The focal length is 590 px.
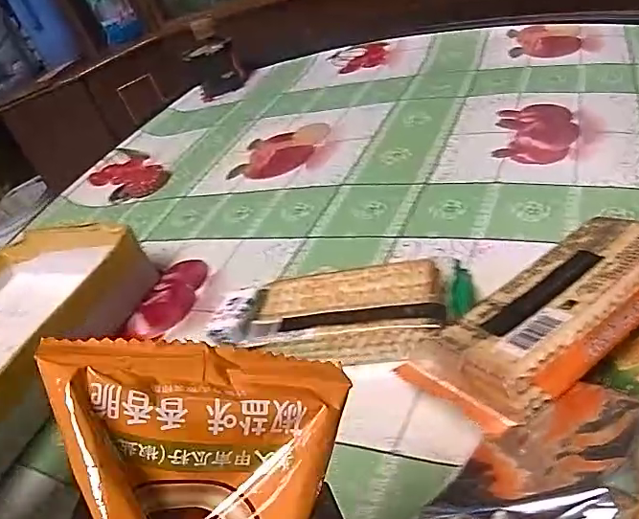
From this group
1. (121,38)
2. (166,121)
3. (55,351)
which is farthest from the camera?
(121,38)

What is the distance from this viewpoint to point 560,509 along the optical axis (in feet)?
0.48

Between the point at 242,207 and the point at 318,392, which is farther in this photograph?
the point at 242,207

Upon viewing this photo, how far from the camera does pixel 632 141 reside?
1.128 ft

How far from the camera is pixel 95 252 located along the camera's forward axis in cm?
38.8

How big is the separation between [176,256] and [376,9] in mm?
1035

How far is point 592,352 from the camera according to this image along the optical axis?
0.18 metres

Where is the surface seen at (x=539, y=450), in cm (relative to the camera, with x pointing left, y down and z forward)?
(-7.0, 5.5, 16.6)

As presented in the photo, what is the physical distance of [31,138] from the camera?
168.5cm

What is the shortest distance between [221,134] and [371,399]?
1.255 ft

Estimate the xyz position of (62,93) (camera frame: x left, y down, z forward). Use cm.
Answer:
(69.6, -49.0, 150.8)

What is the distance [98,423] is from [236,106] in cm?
56.1

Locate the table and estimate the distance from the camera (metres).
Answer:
(570,146), 0.360 metres

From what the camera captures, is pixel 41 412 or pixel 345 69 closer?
pixel 41 412

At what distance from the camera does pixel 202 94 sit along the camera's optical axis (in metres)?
0.69

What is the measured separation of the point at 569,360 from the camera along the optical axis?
183 mm

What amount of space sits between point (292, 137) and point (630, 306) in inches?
14.10

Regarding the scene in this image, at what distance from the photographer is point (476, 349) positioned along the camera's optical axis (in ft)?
0.68

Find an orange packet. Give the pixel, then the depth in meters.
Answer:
[201, 500], 0.092 meters
